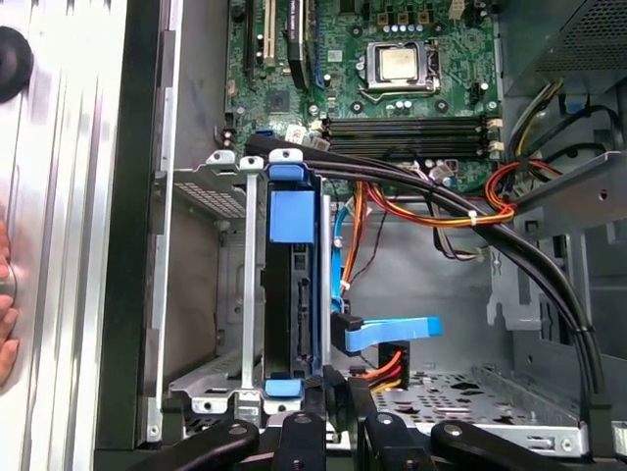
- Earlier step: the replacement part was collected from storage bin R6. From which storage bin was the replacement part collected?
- The replacement part was collected from storage bin R6.
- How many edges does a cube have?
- Twelve edges
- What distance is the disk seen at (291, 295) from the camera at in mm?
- 196 mm
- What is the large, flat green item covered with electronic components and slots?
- A computer motherboard
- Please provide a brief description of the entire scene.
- An open metal computer chassis is viewed from above, with a green circuit board at the top and bundles of cables running through the interior. Blue and black components are held in a metal frame near the centre, and a black gripper reaches in from the bottom. A person's fingers are visible at the left edge, beside a ridged metal surface.
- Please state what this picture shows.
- The picture shows the inside of an open computer case, with a black gripper at the bottom edge of the view.
